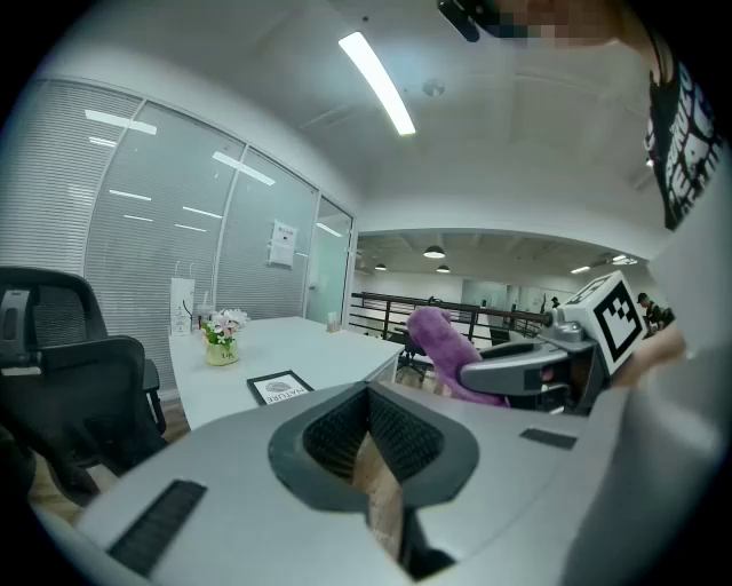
Give the range difference of the point at (257, 280) relative to the point at (284, 324). [meters]

Approximately 0.45 metres.

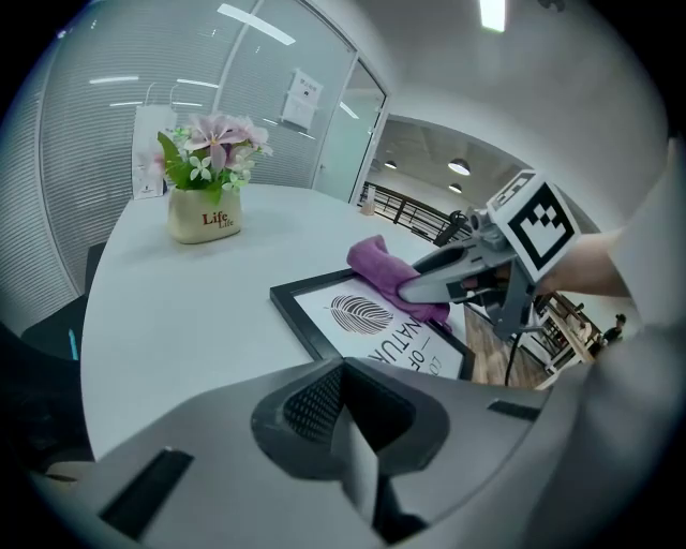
Give the range difference of the point at (333, 238) relative to the point at (344, 420). [meters]

Approximately 0.25 metres.

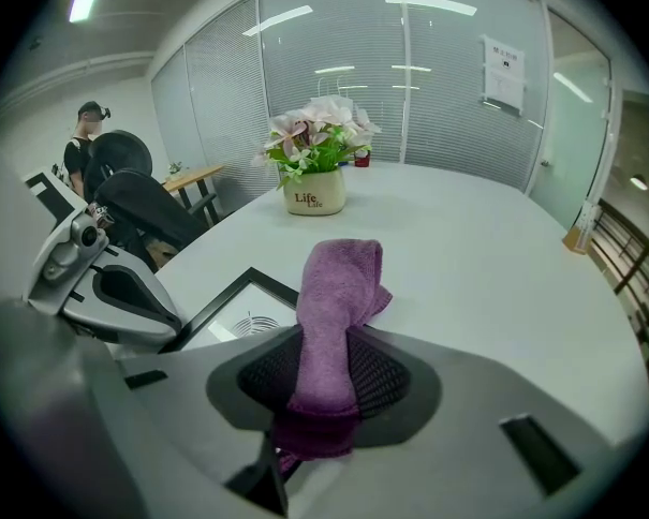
Give the range difference of the point at (225, 198) relative to the point at (386, 115). [meters]

Approximately 1.02 metres.

